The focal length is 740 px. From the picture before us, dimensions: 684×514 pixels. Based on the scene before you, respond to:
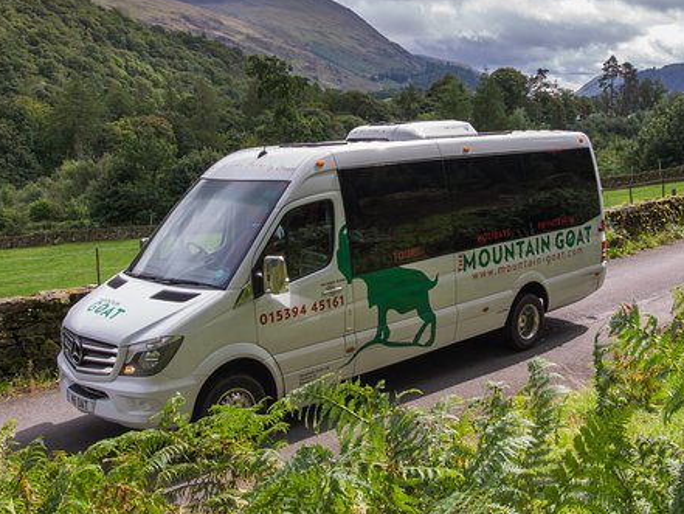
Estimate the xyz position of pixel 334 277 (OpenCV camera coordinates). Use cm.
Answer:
(-8, 22, 811)

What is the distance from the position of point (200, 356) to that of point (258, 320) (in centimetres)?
69

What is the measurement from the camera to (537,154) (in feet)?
34.5

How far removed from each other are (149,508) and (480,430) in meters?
1.17

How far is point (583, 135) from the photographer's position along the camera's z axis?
1110 cm

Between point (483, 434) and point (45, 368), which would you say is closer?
point (483, 434)

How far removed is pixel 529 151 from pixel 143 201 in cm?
6736

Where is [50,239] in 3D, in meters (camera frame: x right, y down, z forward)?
(-22.66, -1.36, 58.54)

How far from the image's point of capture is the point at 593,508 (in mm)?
1905

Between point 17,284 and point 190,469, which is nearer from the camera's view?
point 190,469

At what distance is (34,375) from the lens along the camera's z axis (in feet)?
35.1

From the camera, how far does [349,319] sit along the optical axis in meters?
8.27

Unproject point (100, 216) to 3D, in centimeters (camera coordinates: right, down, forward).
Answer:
(-2380, -400, 7389)

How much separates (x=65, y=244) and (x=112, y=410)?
2129 inches

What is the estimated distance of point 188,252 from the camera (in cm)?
819

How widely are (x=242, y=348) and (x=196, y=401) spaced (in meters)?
0.67

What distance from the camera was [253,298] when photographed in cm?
753

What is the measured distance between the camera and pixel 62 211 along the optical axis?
8028cm

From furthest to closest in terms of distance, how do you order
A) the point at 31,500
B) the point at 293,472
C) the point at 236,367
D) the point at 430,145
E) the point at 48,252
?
the point at 48,252, the point at 430,145, the point at 236,367, the point at 31,500, the point at 293,472

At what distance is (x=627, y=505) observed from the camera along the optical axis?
6.03ft

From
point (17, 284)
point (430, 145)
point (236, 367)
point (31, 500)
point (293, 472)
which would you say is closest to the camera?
point (293, 472)

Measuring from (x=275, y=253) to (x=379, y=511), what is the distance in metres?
5.70

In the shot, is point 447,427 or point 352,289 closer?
point 447,427
